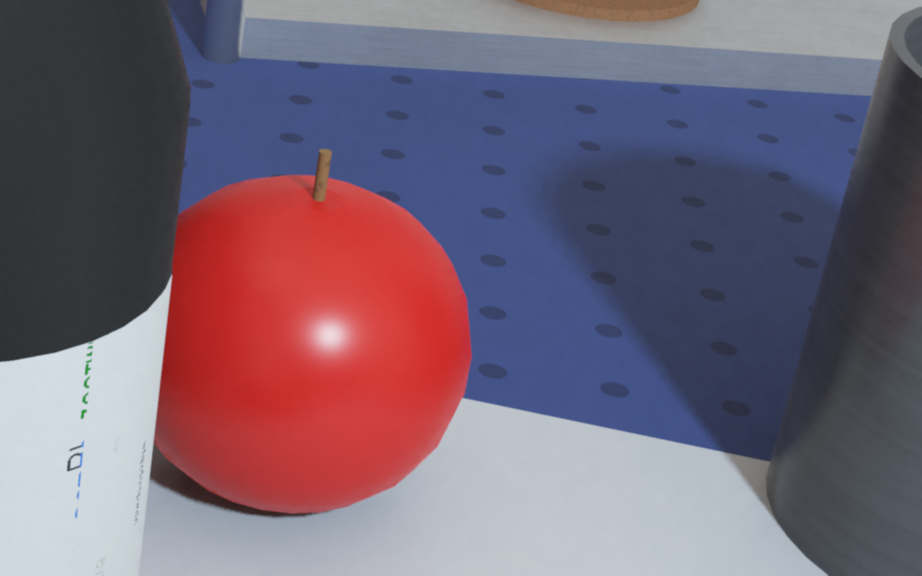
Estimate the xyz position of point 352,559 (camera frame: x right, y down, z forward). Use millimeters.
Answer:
(-22, 54, 401)

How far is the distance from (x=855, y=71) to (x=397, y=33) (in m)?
0.163

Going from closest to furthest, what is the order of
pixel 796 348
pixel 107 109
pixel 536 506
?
1. pixel 107 109
2. pixel 536 506
3. pixel 796 348

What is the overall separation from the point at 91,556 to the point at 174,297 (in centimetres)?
13.7

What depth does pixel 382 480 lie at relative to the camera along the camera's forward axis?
1.291 ft

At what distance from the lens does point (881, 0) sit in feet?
2.456

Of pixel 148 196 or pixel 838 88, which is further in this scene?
pixel 838 88

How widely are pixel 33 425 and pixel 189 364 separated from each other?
0.147 meters

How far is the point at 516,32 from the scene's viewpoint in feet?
2.137

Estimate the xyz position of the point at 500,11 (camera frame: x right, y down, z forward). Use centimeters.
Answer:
(1.3, -9.2, 66.7)

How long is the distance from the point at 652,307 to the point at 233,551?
0.540 feet

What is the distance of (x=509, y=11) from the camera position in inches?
26.30

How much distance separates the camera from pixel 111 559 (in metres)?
0.254

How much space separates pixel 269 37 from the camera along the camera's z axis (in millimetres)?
628

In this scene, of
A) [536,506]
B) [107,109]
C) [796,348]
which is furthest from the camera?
[796,348]

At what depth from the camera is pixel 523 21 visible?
0.661m

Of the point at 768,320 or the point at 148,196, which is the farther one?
the point at 768,320

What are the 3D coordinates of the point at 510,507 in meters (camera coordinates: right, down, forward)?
(0.010, 0.047, 0.427)

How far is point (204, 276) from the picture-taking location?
0.380 m

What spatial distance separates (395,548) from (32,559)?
6.75 inches

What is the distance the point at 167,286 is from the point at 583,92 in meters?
0.416

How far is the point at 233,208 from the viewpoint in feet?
1.280
